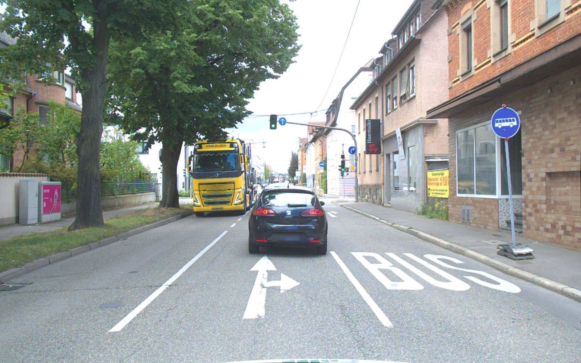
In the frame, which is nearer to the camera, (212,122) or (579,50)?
(579,50)

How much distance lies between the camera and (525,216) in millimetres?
12354

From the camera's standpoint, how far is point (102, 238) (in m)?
13.3

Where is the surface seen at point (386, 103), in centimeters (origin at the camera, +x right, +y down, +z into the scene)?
(534, -420, 2851)

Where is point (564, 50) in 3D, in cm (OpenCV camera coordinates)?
(512, -232, 930)

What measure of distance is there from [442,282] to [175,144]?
18.7 m

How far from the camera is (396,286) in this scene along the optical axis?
7430 millimetres

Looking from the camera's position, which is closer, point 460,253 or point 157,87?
point 460,253

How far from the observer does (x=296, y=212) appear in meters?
9.95

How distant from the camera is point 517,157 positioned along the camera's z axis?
13.9 m

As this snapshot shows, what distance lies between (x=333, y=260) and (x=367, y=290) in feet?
9.25

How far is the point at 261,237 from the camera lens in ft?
32.7

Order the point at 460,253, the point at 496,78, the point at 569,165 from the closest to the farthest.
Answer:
the point at 569,165 → the point at 460,253 → the point at 496,78

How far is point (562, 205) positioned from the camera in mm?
11026

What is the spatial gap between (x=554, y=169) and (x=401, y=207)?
14135mm

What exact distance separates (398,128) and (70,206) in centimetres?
1616

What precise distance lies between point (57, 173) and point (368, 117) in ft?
67.5

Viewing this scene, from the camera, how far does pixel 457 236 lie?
43.6 ft

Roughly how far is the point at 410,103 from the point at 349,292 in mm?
17683

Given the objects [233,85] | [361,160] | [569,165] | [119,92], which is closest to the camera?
[569,165]

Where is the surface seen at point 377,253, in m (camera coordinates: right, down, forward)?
(1.86, 1.62, 11.05)

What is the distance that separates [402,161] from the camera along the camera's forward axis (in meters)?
24.7

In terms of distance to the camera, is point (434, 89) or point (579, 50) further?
point (434, 89)
